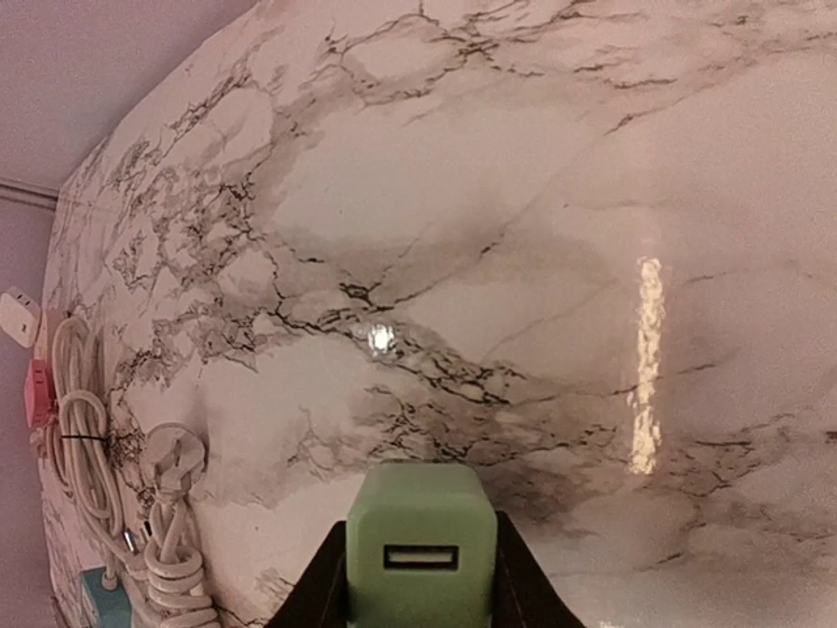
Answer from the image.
From the tips of the fingers, how far is it to the green USB charger at 419,551? A rough figure will do.

24mm

